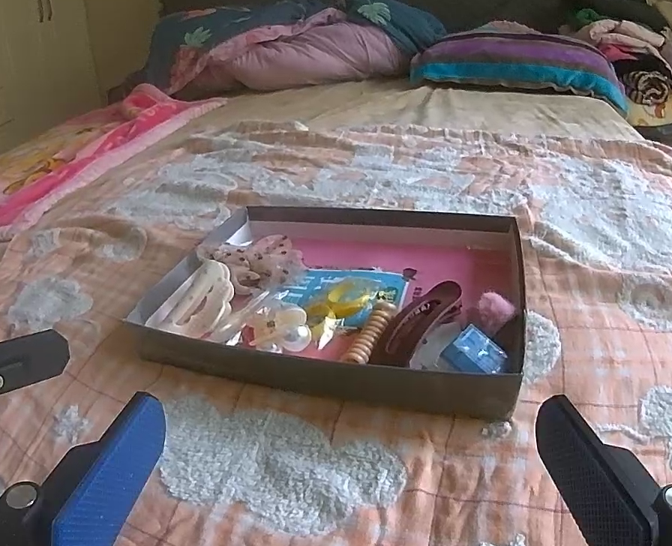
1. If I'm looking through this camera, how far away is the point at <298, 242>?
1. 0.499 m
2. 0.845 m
1.
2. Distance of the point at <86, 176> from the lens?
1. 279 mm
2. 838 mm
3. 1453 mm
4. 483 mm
2.
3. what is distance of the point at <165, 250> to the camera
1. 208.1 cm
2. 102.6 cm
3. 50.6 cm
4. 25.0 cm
3.
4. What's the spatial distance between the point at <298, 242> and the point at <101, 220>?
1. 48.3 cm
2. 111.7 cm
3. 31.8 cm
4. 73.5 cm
3.
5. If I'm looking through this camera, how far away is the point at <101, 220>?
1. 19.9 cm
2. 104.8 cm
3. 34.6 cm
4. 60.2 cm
4.
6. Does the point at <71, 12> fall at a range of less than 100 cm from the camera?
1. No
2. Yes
1.
